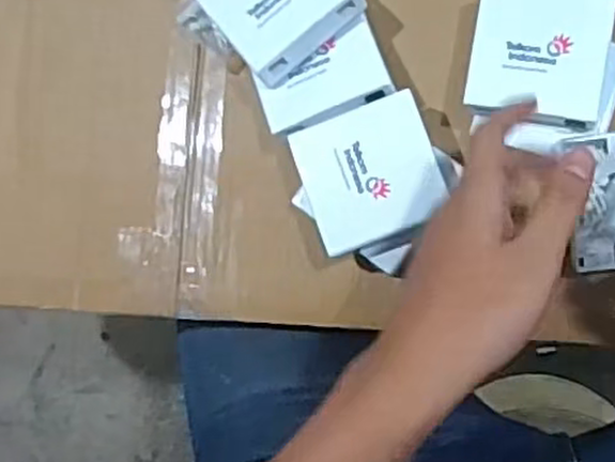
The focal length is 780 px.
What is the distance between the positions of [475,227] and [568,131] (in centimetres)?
15.2

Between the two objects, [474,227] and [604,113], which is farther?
[604,113]

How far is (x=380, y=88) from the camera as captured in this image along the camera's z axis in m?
0.504

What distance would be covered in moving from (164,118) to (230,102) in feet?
0.171

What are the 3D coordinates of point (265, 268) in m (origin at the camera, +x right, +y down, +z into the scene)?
(-0.027, 0.026, 0.550)

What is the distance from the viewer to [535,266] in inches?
13.82

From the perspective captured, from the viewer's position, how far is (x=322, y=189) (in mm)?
499

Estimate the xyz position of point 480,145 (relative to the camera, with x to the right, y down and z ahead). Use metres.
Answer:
(0.089, -0.043, 0.389)

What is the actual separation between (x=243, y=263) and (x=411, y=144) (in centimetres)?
14.9

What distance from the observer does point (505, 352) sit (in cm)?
35.3

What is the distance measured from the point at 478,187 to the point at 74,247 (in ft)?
1.097

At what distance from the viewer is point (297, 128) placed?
51.1 cm

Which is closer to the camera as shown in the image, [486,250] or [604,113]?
[486,250]

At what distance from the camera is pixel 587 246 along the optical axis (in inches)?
18.92

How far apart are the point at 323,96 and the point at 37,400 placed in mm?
1004

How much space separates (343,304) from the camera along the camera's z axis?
532 mm

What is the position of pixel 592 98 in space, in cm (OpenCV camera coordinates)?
(17.7, -8.2, 46.5)

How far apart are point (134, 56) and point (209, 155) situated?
0.309 feet

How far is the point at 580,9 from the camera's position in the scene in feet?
1.532

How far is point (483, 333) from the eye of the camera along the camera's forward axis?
0.352 metres
